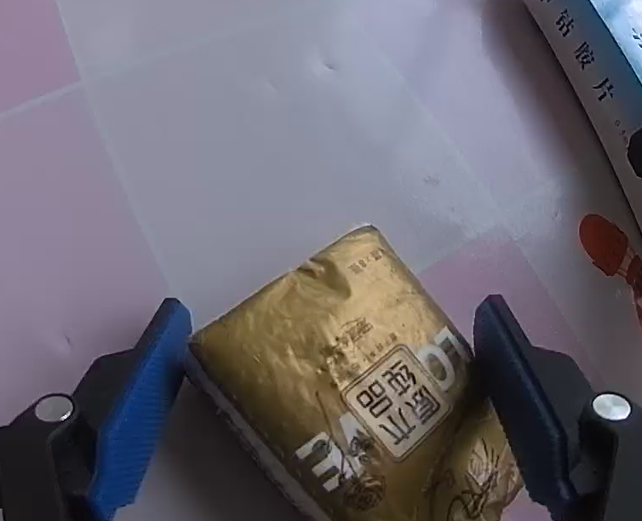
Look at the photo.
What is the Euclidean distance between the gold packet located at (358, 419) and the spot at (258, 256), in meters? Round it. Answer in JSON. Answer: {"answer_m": 0.06}
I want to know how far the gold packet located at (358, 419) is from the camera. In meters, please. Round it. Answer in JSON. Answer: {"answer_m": 0.10}
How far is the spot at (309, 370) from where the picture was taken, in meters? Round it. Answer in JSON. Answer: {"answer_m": 0.10}
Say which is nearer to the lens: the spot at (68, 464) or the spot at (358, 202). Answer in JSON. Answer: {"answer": "spot at (68, 464)"}
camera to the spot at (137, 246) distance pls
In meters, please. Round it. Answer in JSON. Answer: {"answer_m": 0.13}
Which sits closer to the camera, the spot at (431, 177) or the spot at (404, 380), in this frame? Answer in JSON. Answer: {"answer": "spot at (404, 380)"}
